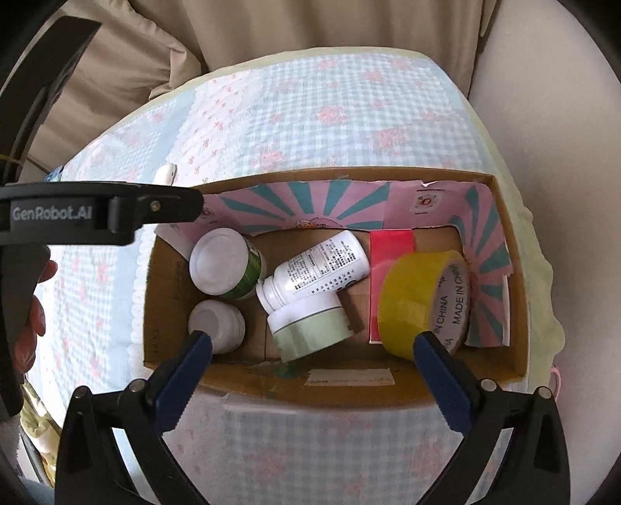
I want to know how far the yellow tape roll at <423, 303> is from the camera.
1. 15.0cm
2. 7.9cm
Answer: 1. 15.0cm
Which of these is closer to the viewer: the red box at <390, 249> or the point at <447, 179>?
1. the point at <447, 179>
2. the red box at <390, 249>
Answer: 1. the point at <447, 179>
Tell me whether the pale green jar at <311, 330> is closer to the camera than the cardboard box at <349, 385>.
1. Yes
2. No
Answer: 2. No
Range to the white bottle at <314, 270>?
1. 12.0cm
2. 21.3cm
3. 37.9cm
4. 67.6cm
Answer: 2. 21.3cm
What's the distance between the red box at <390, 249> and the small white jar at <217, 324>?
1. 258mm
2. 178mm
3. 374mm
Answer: 2. 178mm
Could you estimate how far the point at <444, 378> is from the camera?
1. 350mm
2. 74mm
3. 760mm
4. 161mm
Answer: 2. 74mm
